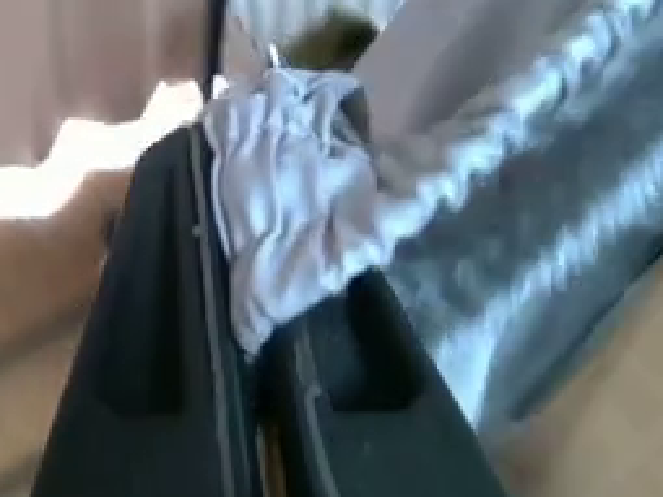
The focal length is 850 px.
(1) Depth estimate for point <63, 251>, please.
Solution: approx. 118 cm
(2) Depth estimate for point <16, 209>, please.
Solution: approx. 119 cm
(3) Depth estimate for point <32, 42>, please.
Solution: approx. 101 cm
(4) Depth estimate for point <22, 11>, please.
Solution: approx. 96 cm
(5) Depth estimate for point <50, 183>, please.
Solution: approx. 122 cm
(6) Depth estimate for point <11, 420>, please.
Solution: approx. 101 cm
